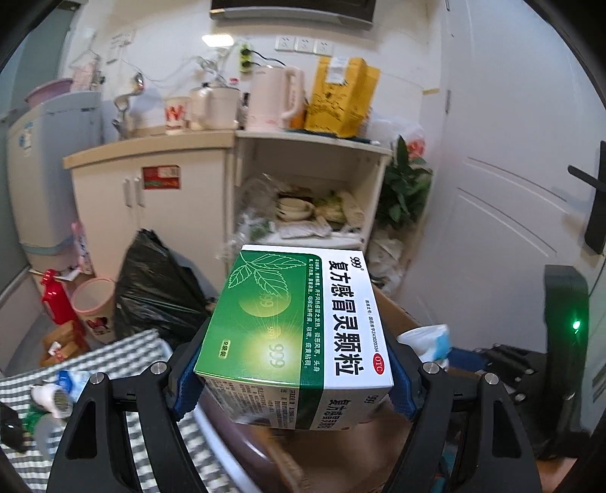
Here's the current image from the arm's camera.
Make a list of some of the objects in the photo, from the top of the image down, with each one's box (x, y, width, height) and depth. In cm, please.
pink electric kettle: [246, 66, 58, 65]; 60.6 cm
white paper cup: [164, 97, 26, 38]; 55.0 cm
white cabinet: [234, 131, 158, 120]; 101.5 cm
white cabinet: [64, 132, 169, 160]; 64.1 cm
green potted plant: [376, 136, 57, 95]; 79.1 cm
black garbage bag: [114, 229, 95, 121]; 67.2 cm
cardboard box: [195, 245, 198, 185]; 8.8 cm

